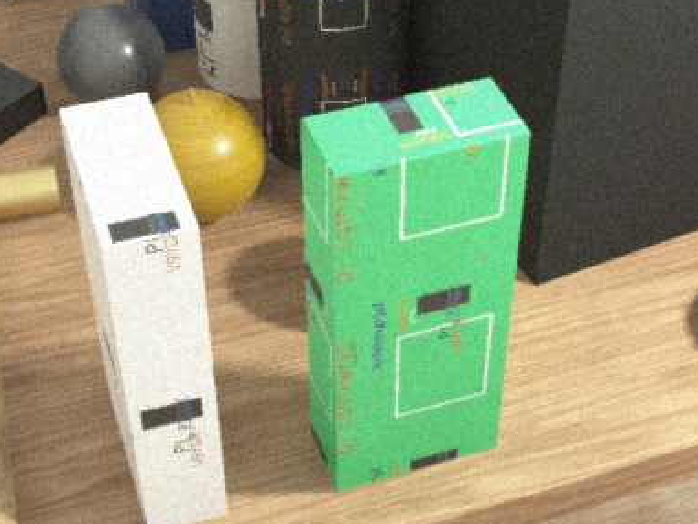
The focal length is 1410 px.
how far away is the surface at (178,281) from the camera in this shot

Roughly 54.4 cm.

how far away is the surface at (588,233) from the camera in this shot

Roughly 75.3 cm.

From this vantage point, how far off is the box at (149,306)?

Roughly 54.7 cm.

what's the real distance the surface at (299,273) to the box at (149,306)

Roughly 22.8 cm.

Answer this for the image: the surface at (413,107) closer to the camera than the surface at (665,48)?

Yes.

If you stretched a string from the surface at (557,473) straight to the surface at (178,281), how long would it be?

Roughly 22.5 cm.

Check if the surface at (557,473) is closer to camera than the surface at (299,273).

Yes.

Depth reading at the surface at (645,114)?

Roughly 71.3 cm.

